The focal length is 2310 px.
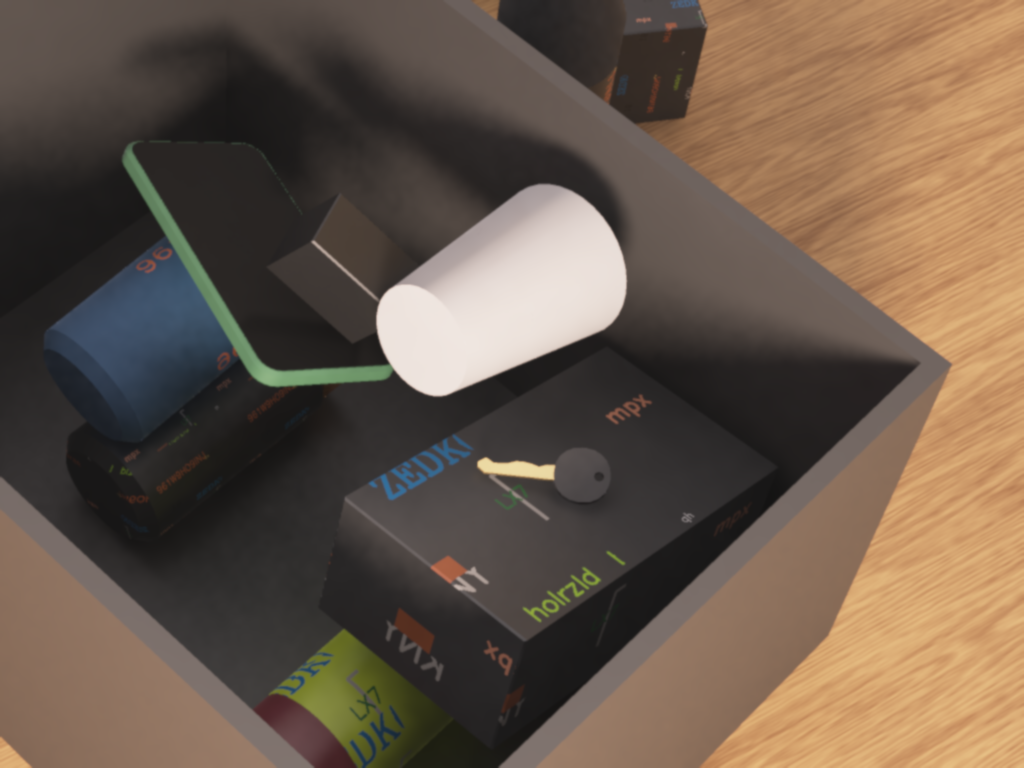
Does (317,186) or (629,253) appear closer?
(629,253)

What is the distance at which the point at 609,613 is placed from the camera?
921mm

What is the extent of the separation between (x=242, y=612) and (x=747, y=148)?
1.265 ft

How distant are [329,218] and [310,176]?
226mm

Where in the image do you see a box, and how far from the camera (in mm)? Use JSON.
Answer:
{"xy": [534, 560], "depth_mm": 902}

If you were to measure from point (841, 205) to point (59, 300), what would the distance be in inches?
15.98

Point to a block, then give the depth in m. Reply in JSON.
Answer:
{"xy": [341, 265], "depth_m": 0.910}

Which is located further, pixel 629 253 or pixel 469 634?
pixel 629 253

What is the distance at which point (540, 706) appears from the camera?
92.0 centimetres

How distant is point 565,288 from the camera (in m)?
0.91

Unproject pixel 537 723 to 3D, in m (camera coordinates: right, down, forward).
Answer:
(0.011, 0.150, 1.022)

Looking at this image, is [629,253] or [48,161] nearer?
[629,253]

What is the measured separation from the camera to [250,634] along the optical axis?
3.387 feet

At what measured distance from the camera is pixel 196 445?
3.357ft

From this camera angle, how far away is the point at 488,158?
101.2 cm

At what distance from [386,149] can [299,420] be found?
0.431ft

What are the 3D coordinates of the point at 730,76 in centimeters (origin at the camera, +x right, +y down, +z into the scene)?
(11.9, -16.7, 125.7)

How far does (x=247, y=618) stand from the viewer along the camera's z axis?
103.7 centimetres

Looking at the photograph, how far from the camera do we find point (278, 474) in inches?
42.56
